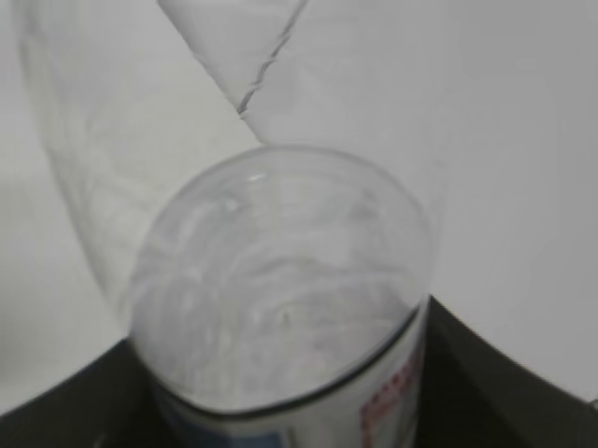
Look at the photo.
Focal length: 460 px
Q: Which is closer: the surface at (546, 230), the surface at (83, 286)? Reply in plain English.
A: Between the surface at (546, 230) and the surface at (83, 286), the lens is nearest to the surface at (83, 286).
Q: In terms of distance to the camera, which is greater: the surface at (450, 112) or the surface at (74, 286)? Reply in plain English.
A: Of the surface at (450, 112) and the surface at (74, 286), the one farther from the camera is the surface at (450, 112).
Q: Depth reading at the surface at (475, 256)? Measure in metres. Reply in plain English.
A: Relative to the camera, the surface at (475, 256) sits at a depth of 0.366m.
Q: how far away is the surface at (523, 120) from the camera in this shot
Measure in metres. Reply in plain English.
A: The surface at (523, 120) sits 0.329m from the camera.
